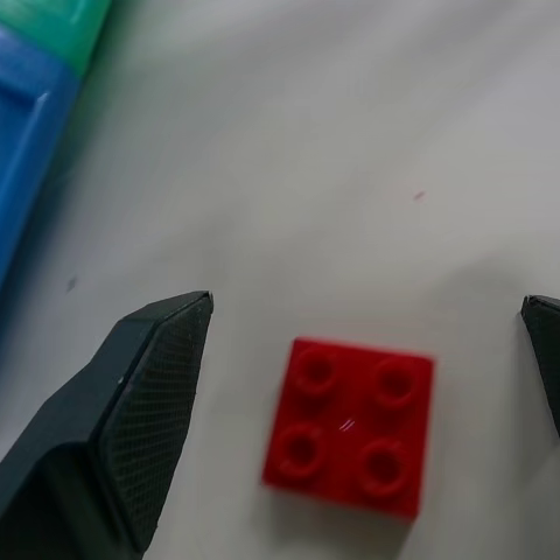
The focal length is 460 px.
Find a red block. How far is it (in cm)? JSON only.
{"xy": [348, 443], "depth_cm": 9.0}
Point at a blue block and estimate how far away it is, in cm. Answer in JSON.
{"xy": [18, 88], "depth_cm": 12.0}
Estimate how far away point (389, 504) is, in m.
0.085
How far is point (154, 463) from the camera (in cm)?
7.0
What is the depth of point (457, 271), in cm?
11.4
